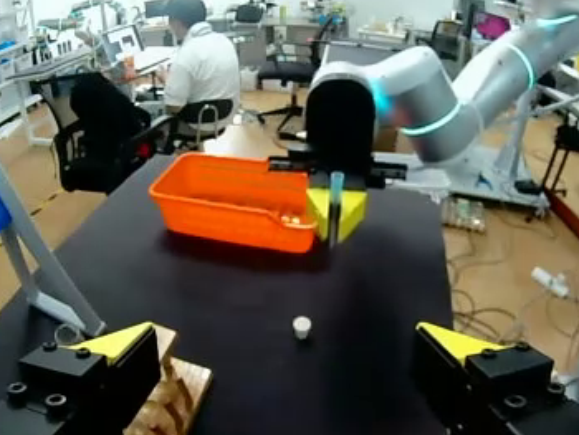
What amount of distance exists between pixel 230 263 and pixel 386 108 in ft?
1.103

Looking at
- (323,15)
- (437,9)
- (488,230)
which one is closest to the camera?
(488,230)

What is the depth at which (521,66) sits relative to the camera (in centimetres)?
42.5

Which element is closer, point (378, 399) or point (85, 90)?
point (378, 399)

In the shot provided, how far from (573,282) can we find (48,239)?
117.98 inches

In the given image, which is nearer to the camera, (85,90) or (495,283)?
(85,90)

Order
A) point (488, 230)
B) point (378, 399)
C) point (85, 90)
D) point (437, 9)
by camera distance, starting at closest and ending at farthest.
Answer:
point (378, 399), point (85, 90), point (488, 230), point (437, 9)

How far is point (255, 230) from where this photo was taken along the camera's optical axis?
563 mm

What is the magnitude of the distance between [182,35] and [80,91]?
0.800 metres

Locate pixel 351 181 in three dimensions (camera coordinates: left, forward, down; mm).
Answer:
(-56, 315, -33)

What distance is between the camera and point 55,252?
21.94 inches

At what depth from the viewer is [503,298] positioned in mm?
1426

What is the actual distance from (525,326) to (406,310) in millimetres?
1247

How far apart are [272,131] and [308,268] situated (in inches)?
94.20

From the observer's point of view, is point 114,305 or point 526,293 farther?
point 526,293

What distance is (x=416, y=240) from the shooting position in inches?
24.18

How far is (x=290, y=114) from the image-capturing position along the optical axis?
2.829 meters

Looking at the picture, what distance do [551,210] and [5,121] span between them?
573.4cm

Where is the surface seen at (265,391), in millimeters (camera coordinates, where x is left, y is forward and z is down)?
(28, 388, 210)

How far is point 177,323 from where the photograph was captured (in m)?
0.462

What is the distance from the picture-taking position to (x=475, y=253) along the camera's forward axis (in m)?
1.684

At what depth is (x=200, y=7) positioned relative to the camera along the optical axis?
5.289 ft

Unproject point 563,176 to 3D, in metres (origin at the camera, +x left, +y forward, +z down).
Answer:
(-2.434, 2.414, -0.332)
